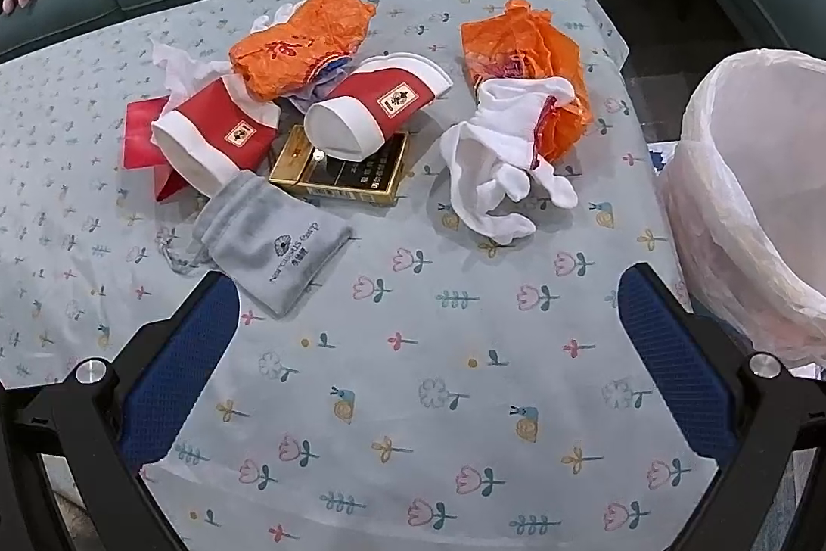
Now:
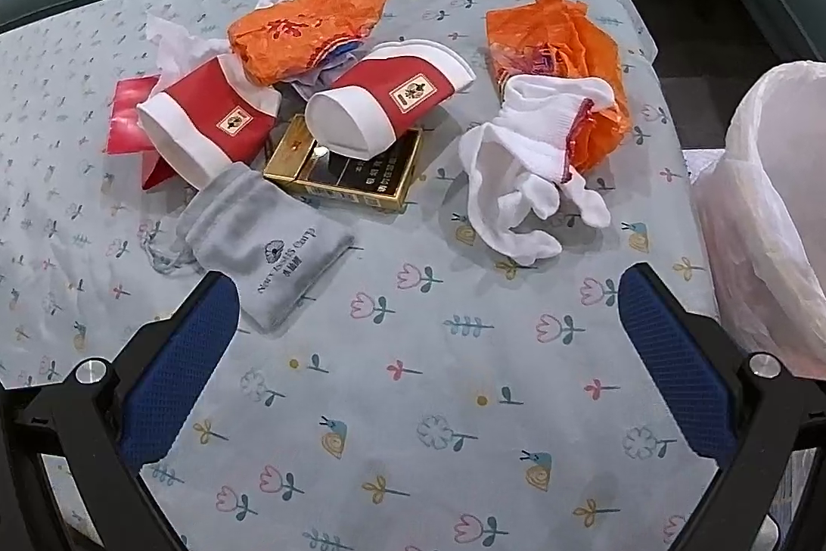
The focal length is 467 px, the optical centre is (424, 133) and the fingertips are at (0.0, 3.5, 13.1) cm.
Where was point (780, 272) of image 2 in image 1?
[735, 236]
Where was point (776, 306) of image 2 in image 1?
[736, 270]
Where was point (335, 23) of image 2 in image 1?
[325, 42]
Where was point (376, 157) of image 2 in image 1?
[368, 158]
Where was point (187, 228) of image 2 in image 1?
[202, 231]
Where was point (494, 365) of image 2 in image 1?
[482, 331]
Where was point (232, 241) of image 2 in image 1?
[244, 239]
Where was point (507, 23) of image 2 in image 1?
[480, 33]
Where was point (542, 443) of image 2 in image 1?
[529, 398]
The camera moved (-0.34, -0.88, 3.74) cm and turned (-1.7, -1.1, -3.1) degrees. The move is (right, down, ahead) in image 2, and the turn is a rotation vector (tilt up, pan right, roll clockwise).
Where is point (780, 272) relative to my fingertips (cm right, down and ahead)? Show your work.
Same point in image 1: (735, 236)
Lens distortion: too large to triangulate
Estimated depth ≈ 17.4 cm
Right of the camera ≈ 17.7 cm
Down from the camera ≈ 6.9 cm
From the fingertips = (right, down, depth) − fingertips = (17.7, 6.9, 17.4) − (0.0, 3.5, 13.1) = (17.7, 3.4, 4.3) cm
Is that point where the fingertips would close? no
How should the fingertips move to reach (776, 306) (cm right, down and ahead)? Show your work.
Same point in image 1: (736, 270)
Lens distortion: too large to triangulate
Estimated depth ≈ 18.1 cm
Right of the camera ≈ 18.5 cm
Down from the camera ≈ 9.1 cm
From the fingertips = (right, down, depth) − fingertips = (18.5, 9.1, 18.1) − (0.0, 3.5, 13.1) = (18.5, 5.6, 5.0) cm
Is that point where the fingertips would close? no
